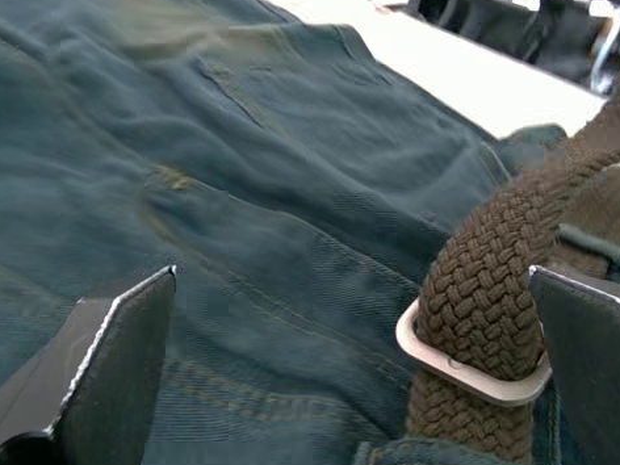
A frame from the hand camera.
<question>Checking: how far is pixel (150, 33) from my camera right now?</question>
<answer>around 33.8 cm</answer>
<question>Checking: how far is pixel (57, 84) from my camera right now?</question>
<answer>around 24.4 cm</answer>
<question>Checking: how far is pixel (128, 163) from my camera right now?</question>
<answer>around 21.7 cm</answer>
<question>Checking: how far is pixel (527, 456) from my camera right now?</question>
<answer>around 12.7 cm</answer>
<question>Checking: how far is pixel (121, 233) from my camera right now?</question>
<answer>around 18.7 cm</answer>
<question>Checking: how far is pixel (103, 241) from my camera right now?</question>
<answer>around 18.3 cm</answer>
